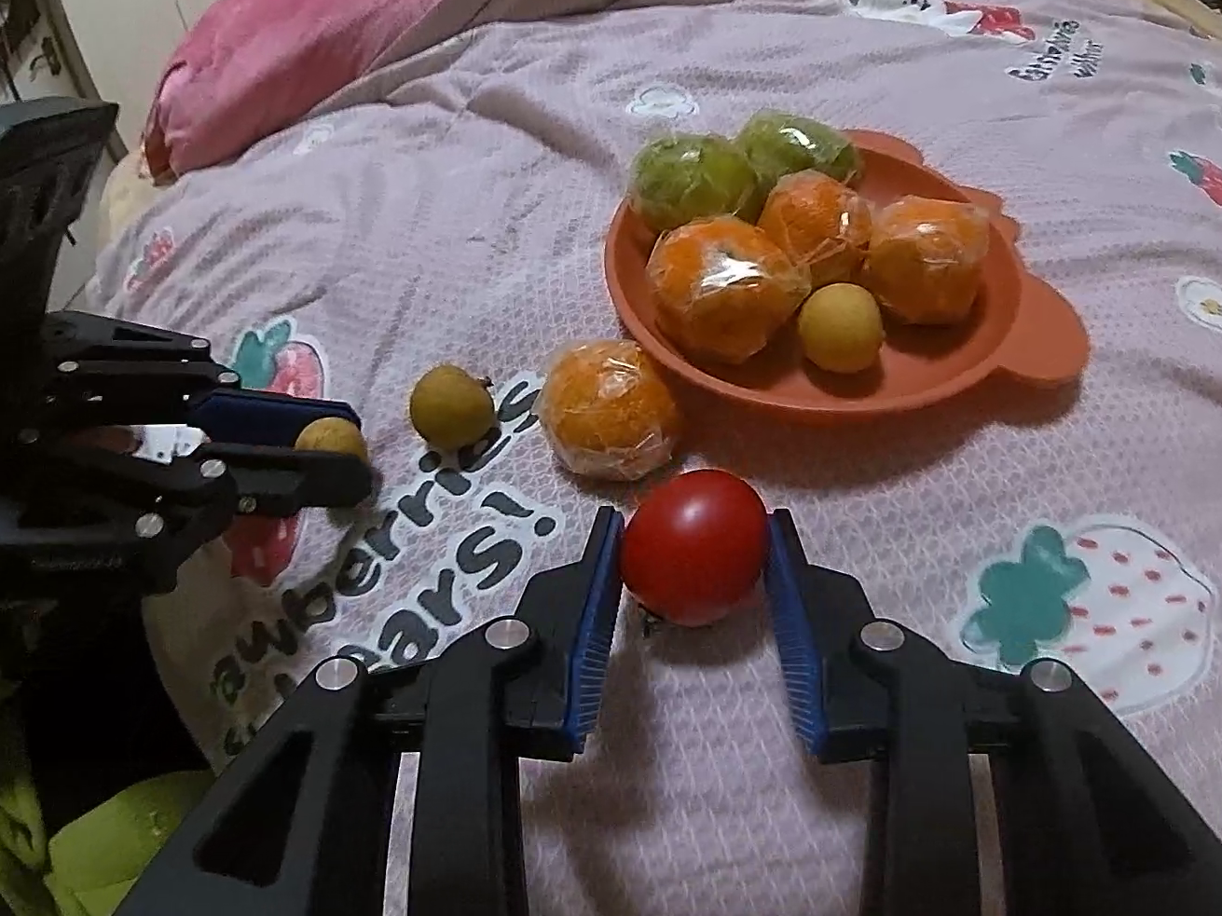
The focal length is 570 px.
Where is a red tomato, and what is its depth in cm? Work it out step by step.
Pixel: (696, 539)
Opposite edges: (658, 615), (733, 475)
Size in pixels = √((733 − 658)² + (615 − 475)²) = 159 px
Real size ≈ 3.2 cm
Depth = focal length × real size ÷ size in pixels = 570 × 3.2 ÷ 159 = 11.5 cm
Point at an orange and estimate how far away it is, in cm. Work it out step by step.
Pixel: (722, 282)
Opposite edges: (666, 235), (770, 336)
Size in pixels = √((770 − 666)² + (336 − 235)²) = 145 px
Real size ≈ 4.2 cm
Depth = focal length × real size ÷ size in pixels = 570 × 4.2 ÷ 145 = 16.5 cm
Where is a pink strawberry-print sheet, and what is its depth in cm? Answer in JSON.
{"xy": [437, 224], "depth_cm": 22.3}
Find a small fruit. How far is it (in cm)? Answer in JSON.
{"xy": [453, 413], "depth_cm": 15.8}
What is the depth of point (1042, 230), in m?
0.187
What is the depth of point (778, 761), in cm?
10.1
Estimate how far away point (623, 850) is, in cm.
9.0
